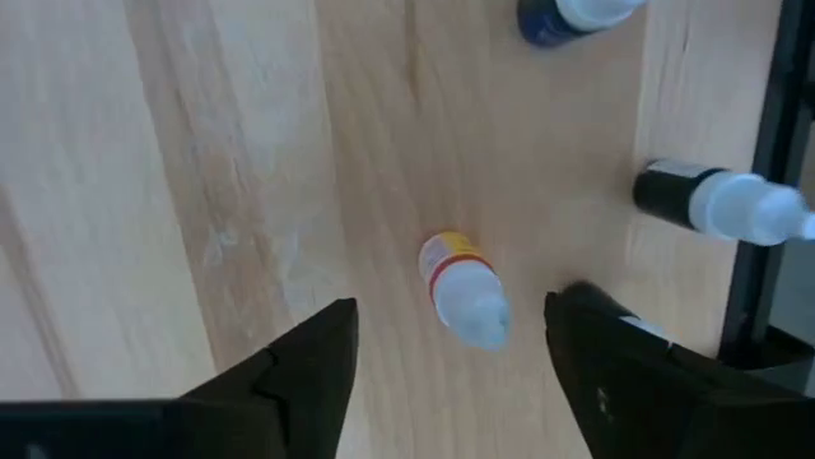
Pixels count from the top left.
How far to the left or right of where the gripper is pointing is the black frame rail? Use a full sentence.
The off-center distance of the black frame rail from the gripper centerline is 10.9 cm to the right.
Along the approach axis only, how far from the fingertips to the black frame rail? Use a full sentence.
The approach-axis offset between the TCP and the black frame rail is 4.2 cm.
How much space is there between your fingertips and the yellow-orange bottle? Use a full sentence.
From the end effector fingertips to the yellow-orange bottle it is 1.6 cm.
